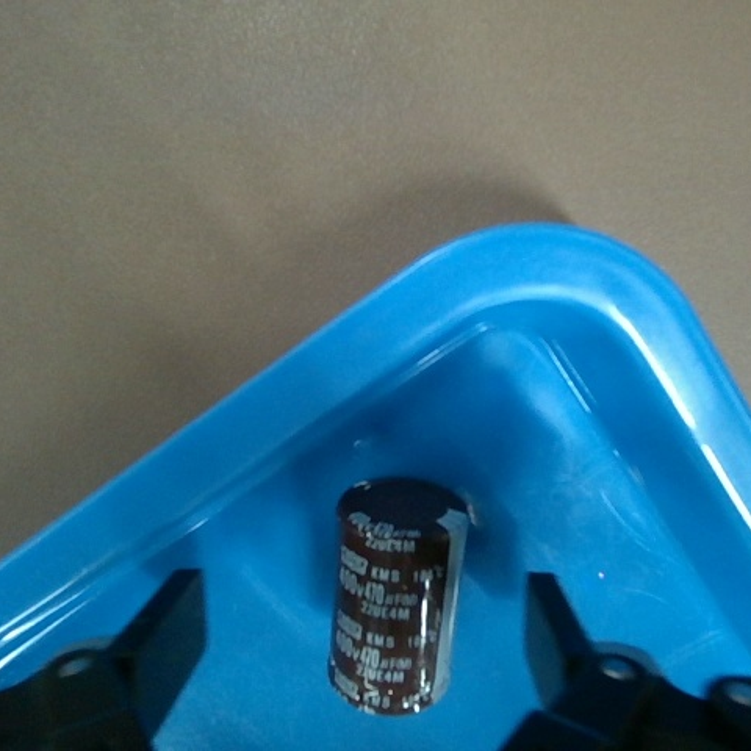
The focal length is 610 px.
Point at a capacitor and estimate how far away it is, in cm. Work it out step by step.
Location: (393, 595)
Endpoints: (392, 716), (406, 477)
Size in pixels = √((406 - 392)² + (716 - 477)²) = 239 px
True size ≈ 5.3 cm
Distance = focal length · true size / size in pixels = 610 · 5.3 / 239 = 13.5 cm
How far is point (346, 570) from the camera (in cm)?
13.0
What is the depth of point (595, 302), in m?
0.11
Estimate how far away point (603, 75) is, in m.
0.13
